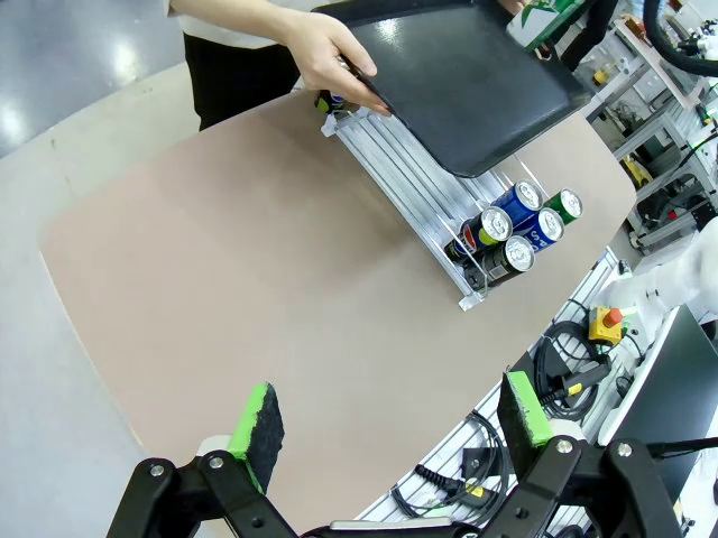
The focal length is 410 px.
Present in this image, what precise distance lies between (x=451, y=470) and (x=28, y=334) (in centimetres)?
141.6

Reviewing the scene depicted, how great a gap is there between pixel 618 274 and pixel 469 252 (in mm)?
688

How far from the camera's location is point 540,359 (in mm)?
796

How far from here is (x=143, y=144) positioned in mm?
1466

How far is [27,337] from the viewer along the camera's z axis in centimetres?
108.6

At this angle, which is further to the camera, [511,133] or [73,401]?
[73,401]

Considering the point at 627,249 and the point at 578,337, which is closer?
the point at 578,337

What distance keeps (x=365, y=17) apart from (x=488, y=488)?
825 millimetres

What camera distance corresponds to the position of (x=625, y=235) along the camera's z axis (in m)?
2.17

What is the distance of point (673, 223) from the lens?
1.90 meters

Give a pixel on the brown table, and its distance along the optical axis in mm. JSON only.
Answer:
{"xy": [224, 279], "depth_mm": 529}

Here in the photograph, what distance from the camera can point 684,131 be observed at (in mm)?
1611

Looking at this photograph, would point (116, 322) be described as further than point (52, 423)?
No

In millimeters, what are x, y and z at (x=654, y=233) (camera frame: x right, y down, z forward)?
(1815, -246, 2013)

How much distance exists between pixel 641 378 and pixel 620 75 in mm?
1685

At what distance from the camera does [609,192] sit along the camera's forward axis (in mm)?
852

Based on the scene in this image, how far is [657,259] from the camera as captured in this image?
193.7cm

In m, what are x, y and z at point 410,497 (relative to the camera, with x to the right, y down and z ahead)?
(0.091, 0.393, 0.637)
